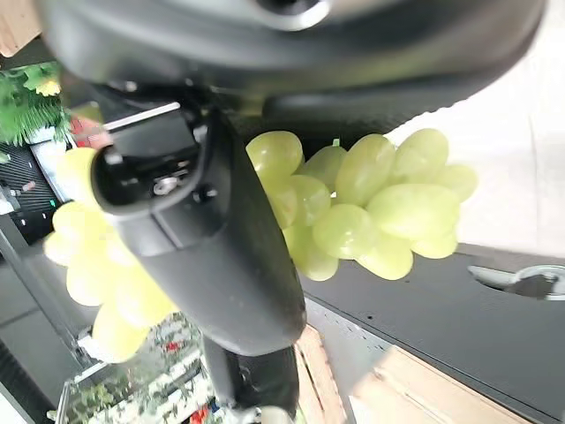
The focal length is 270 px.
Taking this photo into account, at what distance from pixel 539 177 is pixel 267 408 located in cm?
69.7

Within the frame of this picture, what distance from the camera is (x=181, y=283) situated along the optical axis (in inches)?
2.54

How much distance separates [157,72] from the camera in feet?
0.164

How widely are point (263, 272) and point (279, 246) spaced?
1.2 cm

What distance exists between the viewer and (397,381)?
0.497 m

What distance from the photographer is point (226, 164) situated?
0.197 ft

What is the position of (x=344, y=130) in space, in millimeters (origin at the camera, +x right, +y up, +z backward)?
(25, 36, -107)

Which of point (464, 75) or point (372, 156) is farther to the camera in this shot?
point (372, 156)

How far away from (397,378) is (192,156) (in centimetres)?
59.4

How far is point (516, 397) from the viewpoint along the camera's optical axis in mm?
400

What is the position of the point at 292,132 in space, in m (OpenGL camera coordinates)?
(0.004, 0.035, -0.107)

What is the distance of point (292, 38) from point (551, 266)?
2.736 ft

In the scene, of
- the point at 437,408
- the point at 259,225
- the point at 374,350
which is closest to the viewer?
the point at 259,225

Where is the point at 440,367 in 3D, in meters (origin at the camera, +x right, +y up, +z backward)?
(0.291, -0.273, -0.490)

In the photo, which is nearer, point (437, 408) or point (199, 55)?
point (199, 55)

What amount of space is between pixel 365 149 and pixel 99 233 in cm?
11.0

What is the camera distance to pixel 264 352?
97 mm

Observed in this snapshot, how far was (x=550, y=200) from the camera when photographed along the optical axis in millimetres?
566

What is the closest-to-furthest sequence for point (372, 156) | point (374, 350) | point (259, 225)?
point (259, 225) < point (372, 156) < point (374, 350)

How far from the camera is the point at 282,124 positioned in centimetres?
9.5

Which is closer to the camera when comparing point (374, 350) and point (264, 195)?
point (264, 195)

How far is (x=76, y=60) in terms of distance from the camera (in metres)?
0.049
